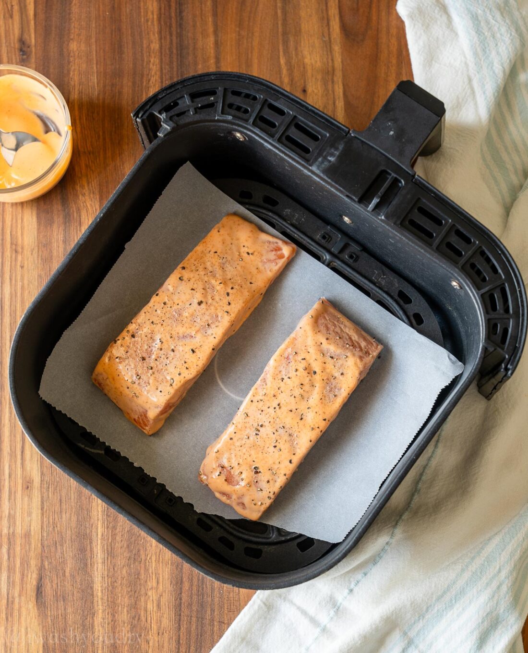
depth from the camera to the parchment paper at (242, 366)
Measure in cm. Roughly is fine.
67
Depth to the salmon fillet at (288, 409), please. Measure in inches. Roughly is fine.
26
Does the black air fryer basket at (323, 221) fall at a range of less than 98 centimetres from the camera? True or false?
true
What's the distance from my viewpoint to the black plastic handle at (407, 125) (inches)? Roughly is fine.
23
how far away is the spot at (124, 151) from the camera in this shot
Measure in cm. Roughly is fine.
68
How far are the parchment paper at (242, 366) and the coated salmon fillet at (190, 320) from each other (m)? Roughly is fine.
0.05
